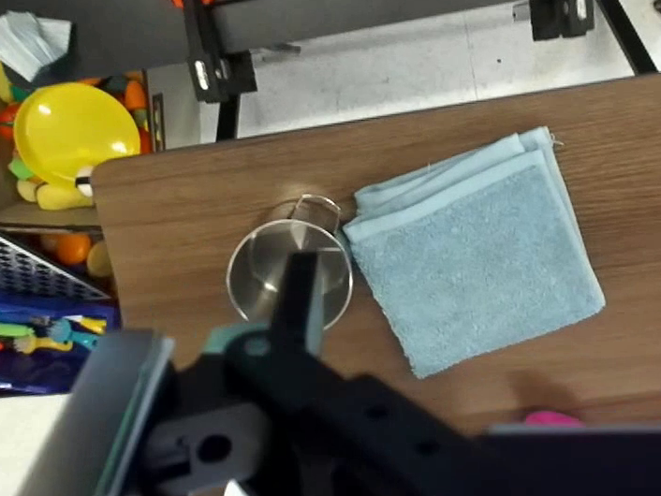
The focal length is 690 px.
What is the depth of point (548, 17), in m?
0.536
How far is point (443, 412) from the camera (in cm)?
62.6
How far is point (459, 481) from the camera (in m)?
0.076
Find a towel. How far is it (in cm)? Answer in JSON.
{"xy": [480, 262], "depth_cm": 57.3}
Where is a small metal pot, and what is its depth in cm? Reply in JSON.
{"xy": [259, 265], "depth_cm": 59.1}
